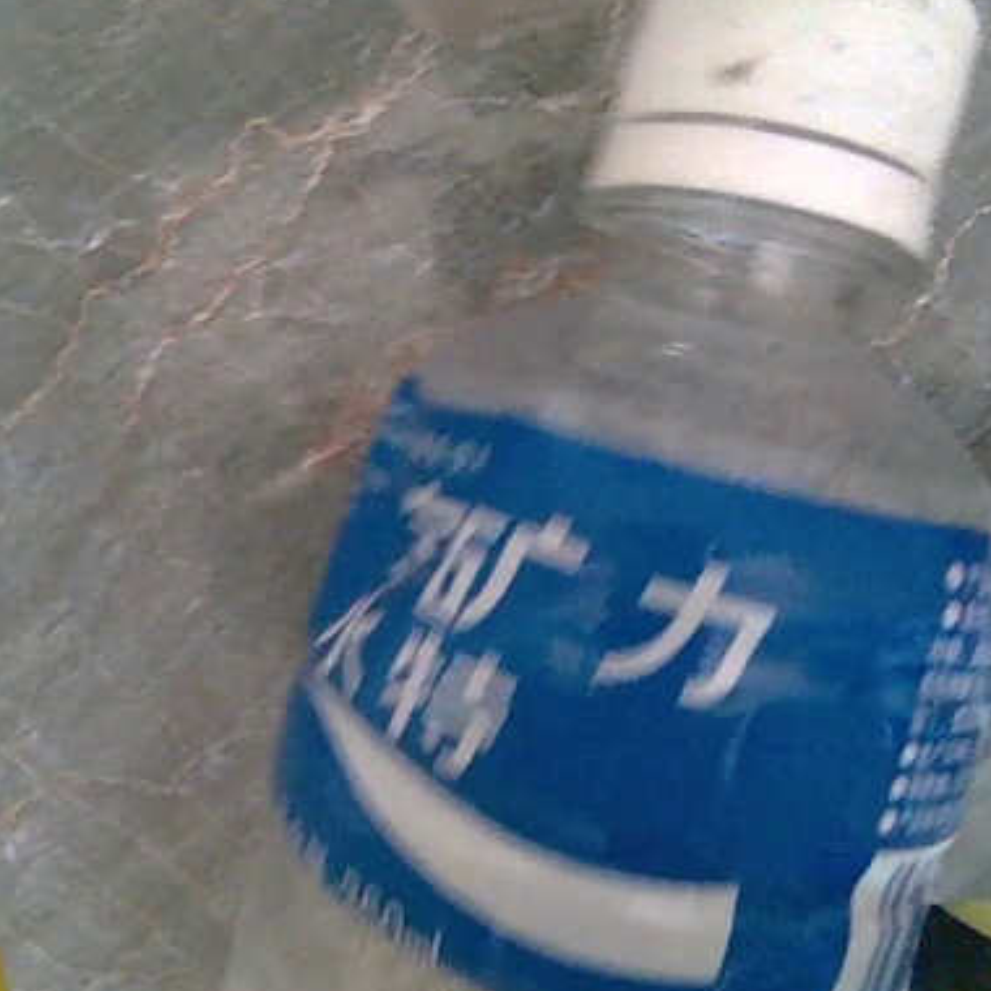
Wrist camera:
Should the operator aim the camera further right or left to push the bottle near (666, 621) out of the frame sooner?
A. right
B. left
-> B.
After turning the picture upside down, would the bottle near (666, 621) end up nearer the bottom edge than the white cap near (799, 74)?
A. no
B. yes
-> A.
